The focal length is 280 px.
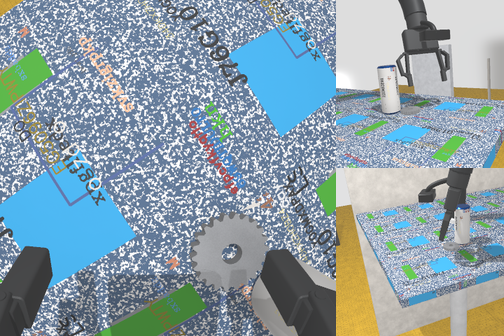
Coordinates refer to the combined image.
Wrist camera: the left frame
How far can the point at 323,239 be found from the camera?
198mm

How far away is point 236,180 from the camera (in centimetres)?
19.0

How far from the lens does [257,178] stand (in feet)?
0.629

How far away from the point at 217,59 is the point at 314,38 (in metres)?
0.090

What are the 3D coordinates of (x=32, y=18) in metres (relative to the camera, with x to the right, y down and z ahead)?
(-0.099, -0.112, 0.174)

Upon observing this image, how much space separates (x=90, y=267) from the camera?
0.595 feet

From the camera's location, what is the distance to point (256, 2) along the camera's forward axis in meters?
0.191

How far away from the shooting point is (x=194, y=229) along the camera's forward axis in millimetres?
188

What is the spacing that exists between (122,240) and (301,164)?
13.9 cm

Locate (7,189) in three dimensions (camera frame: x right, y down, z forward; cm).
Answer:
(-11.1, 1.6, 17.5)

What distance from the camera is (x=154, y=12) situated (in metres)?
0.183

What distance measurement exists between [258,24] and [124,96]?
11.6 centimetres

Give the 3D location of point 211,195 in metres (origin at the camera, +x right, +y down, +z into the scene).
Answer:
(0.029, 0.018, 0.189)

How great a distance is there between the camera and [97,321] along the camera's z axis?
7.18 inches

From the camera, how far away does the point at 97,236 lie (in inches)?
7.15

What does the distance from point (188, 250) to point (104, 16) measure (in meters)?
0.175
